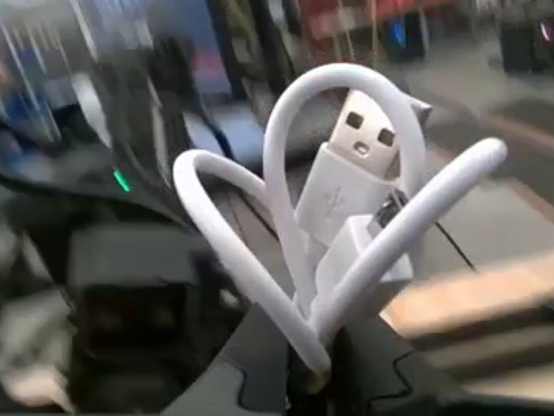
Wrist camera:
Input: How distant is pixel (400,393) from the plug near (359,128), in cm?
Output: Approximately 5.3 centimeters
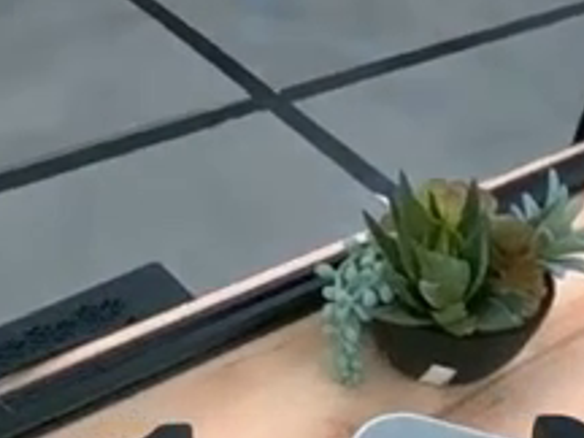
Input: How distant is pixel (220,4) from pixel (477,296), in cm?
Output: Approximately 253.5 centimeters
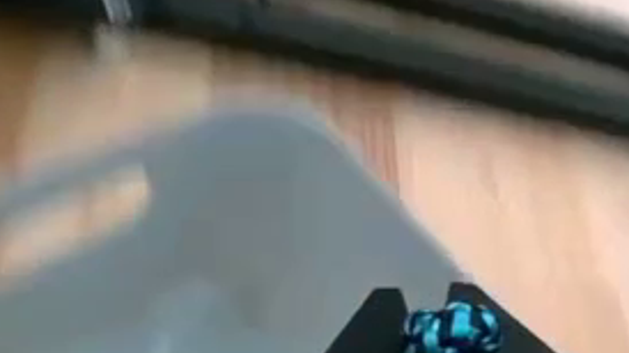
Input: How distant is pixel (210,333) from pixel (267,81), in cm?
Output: Approximately 12.3 centimeters
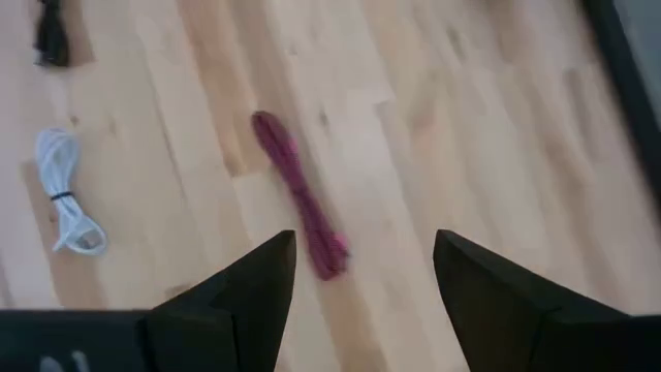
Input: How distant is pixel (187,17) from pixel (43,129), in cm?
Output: Approximately 16.9 centimeters
